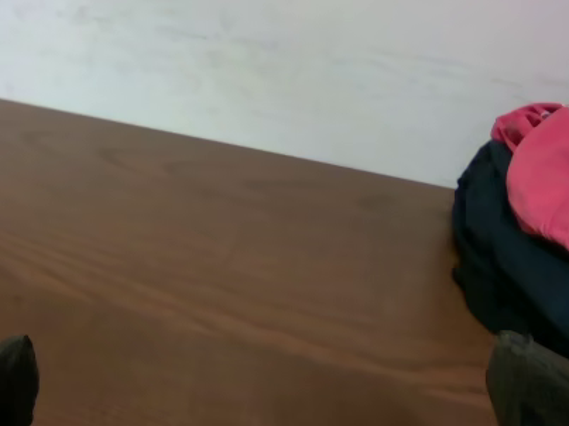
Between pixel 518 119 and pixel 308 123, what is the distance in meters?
0.259

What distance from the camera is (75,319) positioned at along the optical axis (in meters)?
0.329

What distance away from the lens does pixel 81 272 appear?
372mm

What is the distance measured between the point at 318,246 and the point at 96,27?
434 millimetres

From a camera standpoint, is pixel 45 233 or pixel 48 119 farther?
pixel 48 119

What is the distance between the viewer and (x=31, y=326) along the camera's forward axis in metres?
0.316

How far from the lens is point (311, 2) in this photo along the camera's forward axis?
0.540m

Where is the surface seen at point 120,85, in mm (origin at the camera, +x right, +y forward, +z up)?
(-235, 639, 183)

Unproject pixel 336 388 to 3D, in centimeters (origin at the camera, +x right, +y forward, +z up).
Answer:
(3.5, 31.0, -11.7)

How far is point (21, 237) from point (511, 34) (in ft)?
1.803

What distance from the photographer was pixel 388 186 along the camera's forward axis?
1.947ft

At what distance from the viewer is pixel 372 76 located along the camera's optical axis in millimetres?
567

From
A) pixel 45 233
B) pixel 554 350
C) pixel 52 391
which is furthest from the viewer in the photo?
pixel 45 233

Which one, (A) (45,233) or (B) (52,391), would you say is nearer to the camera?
(B) (52,391)

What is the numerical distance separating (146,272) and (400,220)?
0.285 m

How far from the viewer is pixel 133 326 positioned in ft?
1.084

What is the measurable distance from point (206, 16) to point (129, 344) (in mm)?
427

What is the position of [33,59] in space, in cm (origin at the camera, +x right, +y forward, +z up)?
(-37.1, 64.8, 22.6)

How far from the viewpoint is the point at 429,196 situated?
584mm

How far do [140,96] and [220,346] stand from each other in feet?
1.443

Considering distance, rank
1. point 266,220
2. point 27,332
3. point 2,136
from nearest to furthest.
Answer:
1. point 27,332
2. point 266,220
3. point 2,136

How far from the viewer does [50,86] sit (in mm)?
664

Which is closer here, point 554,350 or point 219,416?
point 219,416
